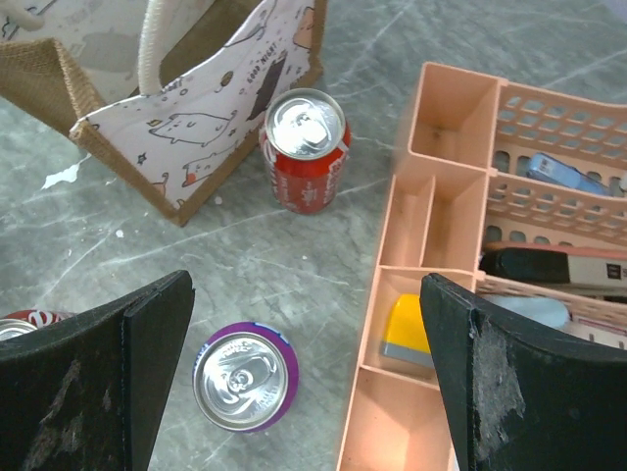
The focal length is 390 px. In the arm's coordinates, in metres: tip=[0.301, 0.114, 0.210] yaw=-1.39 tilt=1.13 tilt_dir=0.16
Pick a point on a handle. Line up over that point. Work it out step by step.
Handle: pixel (153, 24)
Going straight down, the gripper lands at: (309, 307)
Offset right in the picture ≈ -0.076 m
Offset up in the picture ≈ 0.118 m
Picture right, in the arm's axes = (cos(yaw), sin(yaw)) = (cos(-1.39), sin(-1.39)) = (0.180, -0.984)
Picture up, in the arm's axes = (-sin(yaw), cos(yaw)) = (0.984, 0.180)
Move = offset right × picture right + offset up × picture up = -0.076 × (0.180, -0.984) + 0.118 × (0.984, 0.180) = (0.102, 0.096) m
New position = tip + move = (0.301, 0.114) + (0.102, 0.096) = (0.403, 0.210) m
Distance to move = √(0.102² + 0.096²) = 0.140 m
Lined up before moving (within 0.02 m)? 0.140 ≥ 0.02, so no
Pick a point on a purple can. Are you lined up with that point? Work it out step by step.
Purple can: pixel (245, 375)
Going straight down, the gripper lands at: (309, 307)
Offset right in the picture ≈ -0.038 m
Offset up in the picture ≈ -0.046 m
Picture right, in the arm's axes = (cos(yaw), sin(yaw)) = (cos(-1.39), sin(-1.39)) = (0.180, -0.984)
Picture up, in the arm's axes = (-sin(yaw), cos(yaw)) = (0.984, 0.180)
Move = offset right × picture right + offset up × picture up = -0.038 × (0.180, -0.984) + (-0.046) × (0.984, 0.180) = (-0.052, 0.029) m
New position = tip + move = (0.301, 0.114) + (-0.052, 0.029) = (0.249, 0.143) m
Distance to move = √((-0.052)² + 0.029²) = 0.060 m
Lined up (within 0.02 m)? 0.060 ≥ 0.02, so no
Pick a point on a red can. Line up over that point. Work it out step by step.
Red can: pixel (306, 132)
Going straight down, the gripper lands at: (309, 307)
Offset right in the picture ≈ -0.005 m
Offset up in the picture ≈ 0.109 m
Picture right, in the arm's axes = (cos(yaw), sin(yaw)) = (cos(-1.39), sin(-1.39)) = (0.180, -0.984)
Picture up, in the arm's axes = (-sin(yaw), cos(yaw)) = (0.984, 0.180)
Move = offset right × picture right + offset up × picture up = -0.005 × (0.180, -0.984) + 0.109 × (0.984, 0.180) = (0.106, 0.025) m
New position = tip + move = (0.301, 0.114) + (0.106, 0.025) = (0.407, 0.139) m
Distance to move = √(0.106² + 0.025²) = 0.109 m
Lined up before moving (within 0.02 m)? 0.109 ≥ 0.02, so no
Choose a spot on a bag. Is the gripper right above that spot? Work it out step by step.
Bag: pixel (174, 139)
Going straight down, the gripper lands at: (309, 307)
Offset right in the picture ≈ -0.097 m
Offset up in the picture ≈ 0.109 m
Picture right, in the arm's axes = (cos(yaw), sin(yaw)) = (cos(-1.39), sin(-1.39)) = (0.180, -0.984)
Picture up, in the arm's axes = (-sin(yaw), cos(yaw)) = (0.984, 0.180)
Move = offset right × picture right + offset up × picture up = -0.097 × (0.180, -0.984) + 0.109 × (0.984, 0.180) = (0.090, 0.115) m
New position = tip + move = (0.301, 0.114) + (0.090, 0.115) = (0.391, 0.229) m
Distance to move = √(0.090² + 0.115²) = 0.146 m
Lined up (within 0.02 m)? 0.146 ≥ 0.02, so no
